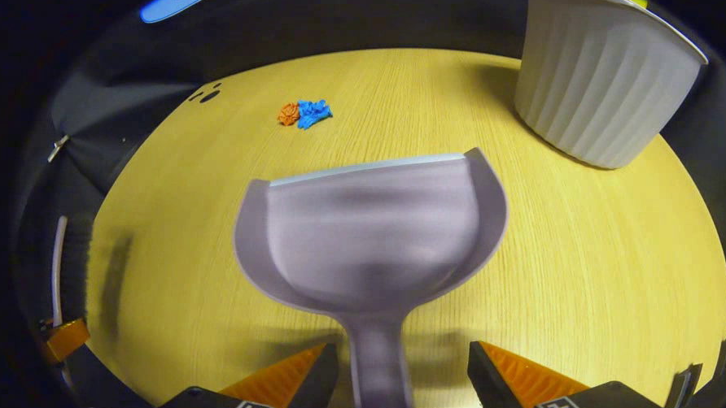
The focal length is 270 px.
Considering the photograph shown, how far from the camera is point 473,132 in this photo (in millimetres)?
250

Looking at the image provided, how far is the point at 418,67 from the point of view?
0.363m

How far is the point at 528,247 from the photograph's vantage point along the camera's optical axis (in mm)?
166

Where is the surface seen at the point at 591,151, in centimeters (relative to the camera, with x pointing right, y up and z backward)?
(22.6, 7.3, -18.6)

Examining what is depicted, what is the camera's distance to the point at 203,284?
0.193m

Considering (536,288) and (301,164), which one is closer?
(536,288)

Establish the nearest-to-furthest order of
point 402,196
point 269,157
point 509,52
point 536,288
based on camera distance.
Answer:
point 536,288
point 402,196
point 269,157
point 509,52

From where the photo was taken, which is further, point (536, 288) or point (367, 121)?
point (367, 121)

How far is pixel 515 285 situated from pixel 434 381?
0.094 meters

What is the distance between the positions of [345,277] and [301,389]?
0.097m

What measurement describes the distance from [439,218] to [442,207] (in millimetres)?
10

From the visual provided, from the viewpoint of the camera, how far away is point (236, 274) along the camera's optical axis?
0.193 m

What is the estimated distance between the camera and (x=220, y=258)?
0.205 meters

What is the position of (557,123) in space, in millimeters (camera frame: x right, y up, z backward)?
(188, 101, -198)

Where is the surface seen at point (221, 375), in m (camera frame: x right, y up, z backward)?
(-0.122, -0.146, -0.142)

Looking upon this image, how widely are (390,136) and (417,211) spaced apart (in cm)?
10.9

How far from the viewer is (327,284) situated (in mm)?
173

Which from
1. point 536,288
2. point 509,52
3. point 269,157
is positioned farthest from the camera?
point 509,52

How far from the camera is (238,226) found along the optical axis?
0.185m

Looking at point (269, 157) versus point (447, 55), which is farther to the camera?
point (447, 55)

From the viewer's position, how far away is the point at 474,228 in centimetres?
17.5

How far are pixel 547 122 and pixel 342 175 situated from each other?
215 mm

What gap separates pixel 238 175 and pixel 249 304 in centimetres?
15.7
